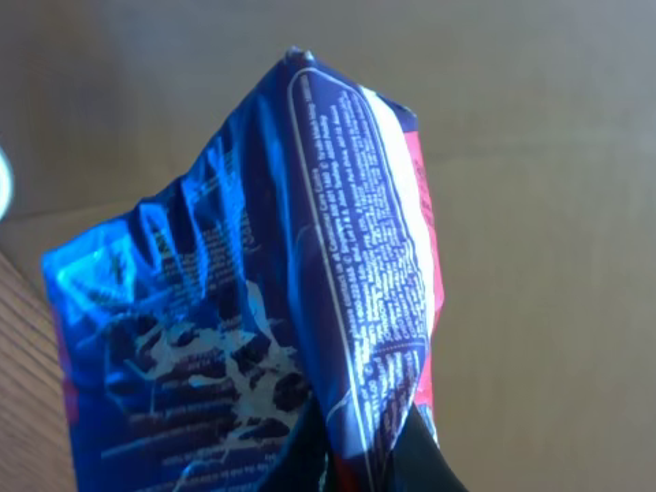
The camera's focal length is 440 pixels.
1. Could you estimate how far pixel (190,70) is from the camera? Measure in centimetres.
The camera sees pixel (190,70) at a depth of 24.1 centimeters.
2. Which has more distance from the camera: pixel (494,21) or pixel (622,168)?
Of the pair pixel (622,168) and pixel (494,21), the one farther out is pixel (622,168).
3. What's the 3D distance pixel (462,75) to pixel (503,99)? Measure in centimetres.
Measured point to point, pixel (462,75) and pixel (503,99) are 2.8 centimeters apart.
4. Estimate the real-world distance between pixel (494,21) and pixel (70,40). Measure in centimetres.
Pixel (494,21) and pixel (70,40) sit about 21.6 centimeters from each other.
5. What's the as-the-crow-flies distance from pixel (622,168) to pixel (391,316)? Measure in centimetres.
As the crow flies, pixel (622,168) to pixel (391,316) is 25.4 centimeters.
